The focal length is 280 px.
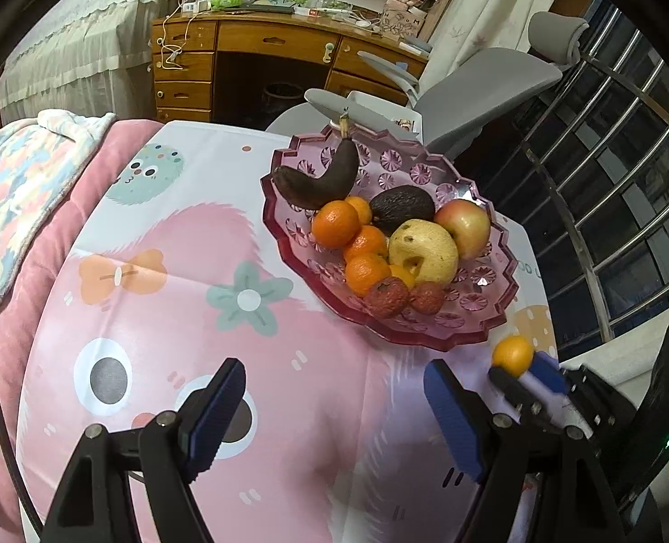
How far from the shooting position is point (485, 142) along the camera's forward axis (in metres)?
0.787

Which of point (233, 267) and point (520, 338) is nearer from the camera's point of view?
point (520, 338)

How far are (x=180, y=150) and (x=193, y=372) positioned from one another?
29.3cm

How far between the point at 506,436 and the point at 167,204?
342 millimetres

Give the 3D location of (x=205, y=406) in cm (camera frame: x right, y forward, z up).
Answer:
(-4.3, 7.7, -4.4)

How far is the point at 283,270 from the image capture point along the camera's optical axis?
0.872ft

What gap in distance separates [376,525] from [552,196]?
2.433ft

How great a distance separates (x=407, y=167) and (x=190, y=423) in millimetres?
357

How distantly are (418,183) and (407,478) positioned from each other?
1.107 feet

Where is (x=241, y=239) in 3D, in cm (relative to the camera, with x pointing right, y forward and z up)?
(-9.4, 27.1, 3.3)

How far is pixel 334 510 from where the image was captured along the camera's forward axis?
0.538 ft

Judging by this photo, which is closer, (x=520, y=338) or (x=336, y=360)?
(x=520, y=338)

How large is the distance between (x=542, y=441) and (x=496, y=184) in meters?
0.906

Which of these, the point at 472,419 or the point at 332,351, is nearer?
the point at 472,419

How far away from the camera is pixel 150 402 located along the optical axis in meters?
0.170

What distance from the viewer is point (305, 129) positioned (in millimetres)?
737

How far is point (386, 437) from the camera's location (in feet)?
0.683

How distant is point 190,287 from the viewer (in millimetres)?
231

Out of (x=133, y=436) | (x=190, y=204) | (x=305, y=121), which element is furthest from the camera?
(x=305, y=121)

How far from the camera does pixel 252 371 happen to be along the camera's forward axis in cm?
21.0

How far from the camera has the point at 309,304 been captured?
0.836 feet

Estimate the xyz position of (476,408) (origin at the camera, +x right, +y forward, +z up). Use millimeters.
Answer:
(49, 78, -46)

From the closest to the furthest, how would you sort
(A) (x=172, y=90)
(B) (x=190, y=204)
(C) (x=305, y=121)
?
(B) (x=190, y=204)
(C) (x=305, y=121)
(A) (x=172, y=90)
